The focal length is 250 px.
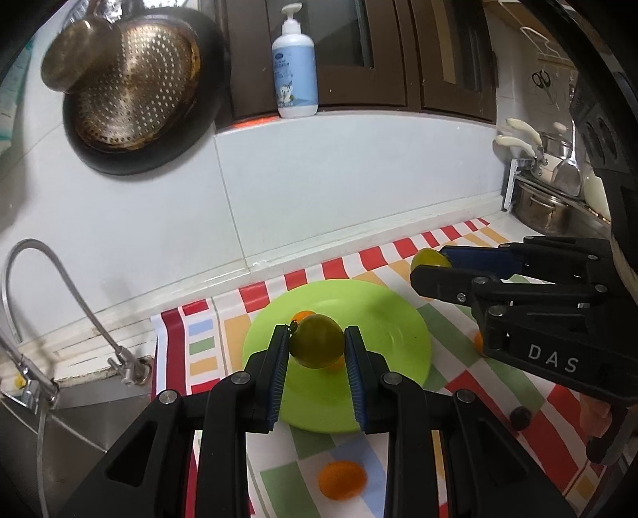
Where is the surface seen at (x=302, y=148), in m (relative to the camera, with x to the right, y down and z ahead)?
(-0.018, -0.167, 0.305)

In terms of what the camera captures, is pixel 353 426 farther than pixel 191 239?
No

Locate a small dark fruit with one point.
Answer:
(520,418)

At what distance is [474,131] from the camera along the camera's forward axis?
0.40m

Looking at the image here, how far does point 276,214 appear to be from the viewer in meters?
0.34

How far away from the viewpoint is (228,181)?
291 millimetres

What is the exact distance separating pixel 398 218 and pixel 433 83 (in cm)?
33.2

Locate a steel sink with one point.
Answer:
(80, 414)

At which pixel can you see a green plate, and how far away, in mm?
(382, 314), 305 mm

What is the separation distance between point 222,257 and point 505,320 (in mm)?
347

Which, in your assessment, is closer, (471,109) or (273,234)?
(273,234)

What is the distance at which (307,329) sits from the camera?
0.11m

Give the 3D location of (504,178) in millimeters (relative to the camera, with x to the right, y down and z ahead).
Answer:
(556, -272, 526)

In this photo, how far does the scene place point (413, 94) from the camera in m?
0.37

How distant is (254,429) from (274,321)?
24.6 centimetres

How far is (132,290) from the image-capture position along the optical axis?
304mm

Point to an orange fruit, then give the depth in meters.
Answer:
(342, 479), 0.136 meters

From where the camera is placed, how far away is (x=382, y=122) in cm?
32.4

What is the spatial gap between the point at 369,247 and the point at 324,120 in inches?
9.00

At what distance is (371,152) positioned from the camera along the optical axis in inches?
13.65
